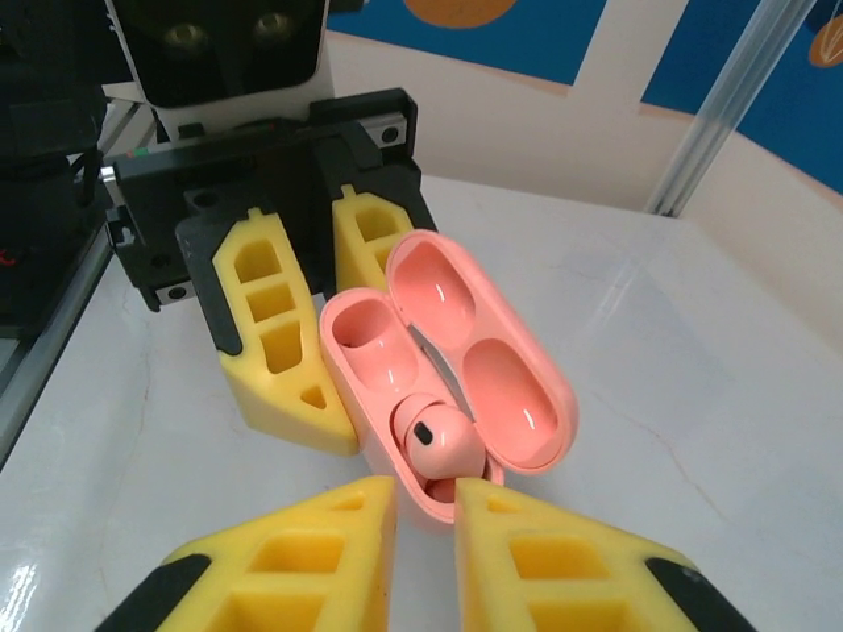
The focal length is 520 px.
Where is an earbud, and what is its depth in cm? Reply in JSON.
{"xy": [440, 441], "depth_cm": 10.3}
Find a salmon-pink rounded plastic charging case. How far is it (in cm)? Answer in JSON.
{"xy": [443, 299], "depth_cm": 12.2}
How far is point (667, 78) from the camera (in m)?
0.70
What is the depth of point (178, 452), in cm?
27.9
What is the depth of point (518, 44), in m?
0.64
